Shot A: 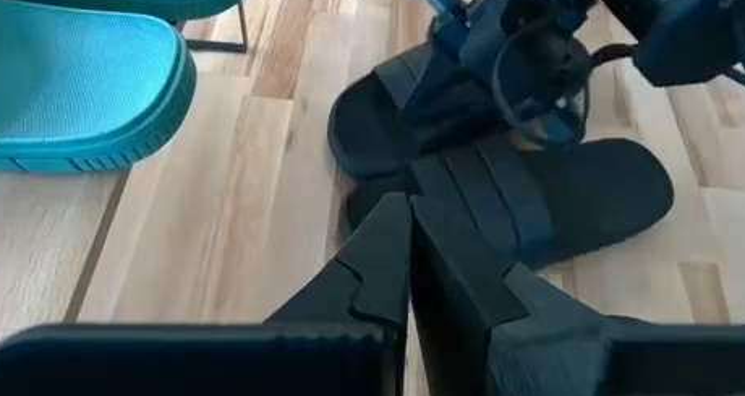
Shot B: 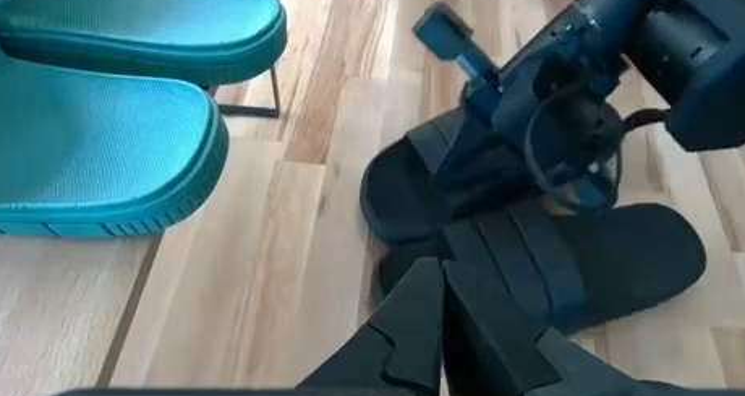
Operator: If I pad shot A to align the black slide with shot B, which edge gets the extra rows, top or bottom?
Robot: top
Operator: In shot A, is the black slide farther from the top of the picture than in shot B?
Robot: no
